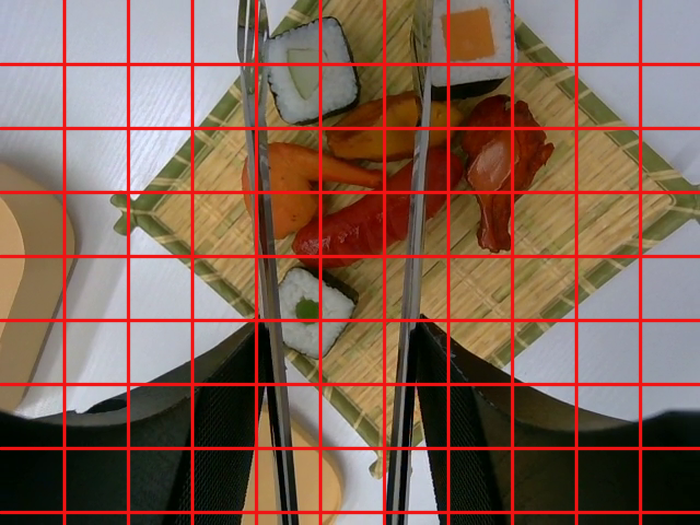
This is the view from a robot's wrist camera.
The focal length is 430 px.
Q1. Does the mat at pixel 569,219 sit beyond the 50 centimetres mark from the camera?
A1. No

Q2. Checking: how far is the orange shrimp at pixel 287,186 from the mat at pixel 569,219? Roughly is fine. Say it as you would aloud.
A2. Fourteen centimetres

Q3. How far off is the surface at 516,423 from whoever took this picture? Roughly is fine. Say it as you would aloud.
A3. Six centimetres

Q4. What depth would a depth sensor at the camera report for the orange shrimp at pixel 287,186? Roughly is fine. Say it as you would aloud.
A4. Twenty-one centimetres

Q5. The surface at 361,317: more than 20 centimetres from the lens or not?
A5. Yes

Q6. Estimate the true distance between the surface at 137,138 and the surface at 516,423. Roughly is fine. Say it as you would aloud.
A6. Twenty-six centimetres

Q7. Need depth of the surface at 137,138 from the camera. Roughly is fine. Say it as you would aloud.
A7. Twenty-five centimetres

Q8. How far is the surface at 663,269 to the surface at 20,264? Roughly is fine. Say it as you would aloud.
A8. Thirty-five centimetres

